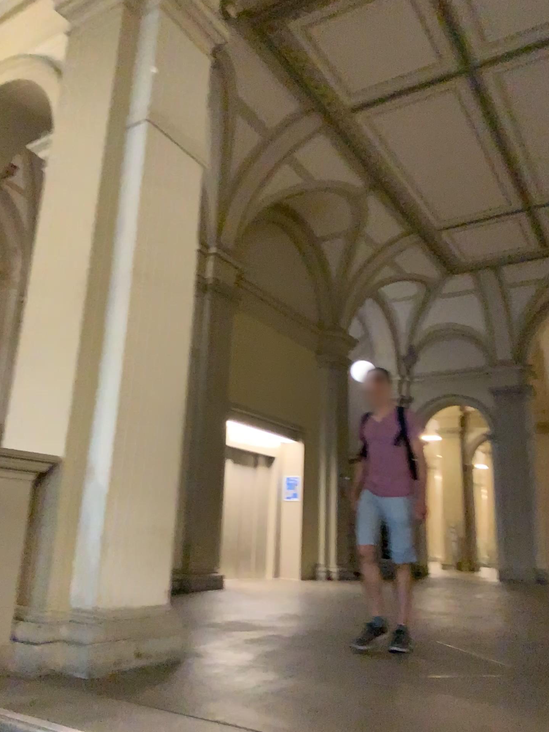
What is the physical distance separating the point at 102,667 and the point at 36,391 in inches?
58.1

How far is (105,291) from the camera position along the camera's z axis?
11.7ft

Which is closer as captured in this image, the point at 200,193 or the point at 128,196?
the point at 128,196

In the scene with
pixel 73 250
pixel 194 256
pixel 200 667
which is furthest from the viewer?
pixel 194 256

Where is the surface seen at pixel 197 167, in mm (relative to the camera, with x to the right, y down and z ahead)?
(-531, -1363, 4215)

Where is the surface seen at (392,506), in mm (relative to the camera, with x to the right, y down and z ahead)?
(794, 946, 4135)

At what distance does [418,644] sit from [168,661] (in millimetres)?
1723

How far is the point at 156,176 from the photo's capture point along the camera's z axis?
3.83 meters

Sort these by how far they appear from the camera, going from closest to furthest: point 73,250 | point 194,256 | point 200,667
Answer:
point 200,667
point 73,250
point 194,256

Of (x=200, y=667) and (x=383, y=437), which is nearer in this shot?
(x=200, y=667)

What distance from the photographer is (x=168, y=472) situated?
3.51 metres

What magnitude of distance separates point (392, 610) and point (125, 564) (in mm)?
1869

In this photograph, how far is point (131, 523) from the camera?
131 inches

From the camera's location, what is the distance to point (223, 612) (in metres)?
4.92

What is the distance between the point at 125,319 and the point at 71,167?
3.66ft

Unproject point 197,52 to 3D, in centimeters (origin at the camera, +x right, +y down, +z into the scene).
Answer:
(-54, -220, 431)

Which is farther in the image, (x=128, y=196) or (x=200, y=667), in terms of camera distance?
(x=128, y=196)

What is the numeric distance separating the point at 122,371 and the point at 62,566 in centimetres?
107

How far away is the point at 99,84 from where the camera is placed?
3.93m

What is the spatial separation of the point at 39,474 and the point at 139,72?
258 centimetres

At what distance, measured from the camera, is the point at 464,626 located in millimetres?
4770

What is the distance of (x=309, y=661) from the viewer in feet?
10.9

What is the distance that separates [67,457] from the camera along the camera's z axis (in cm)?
323
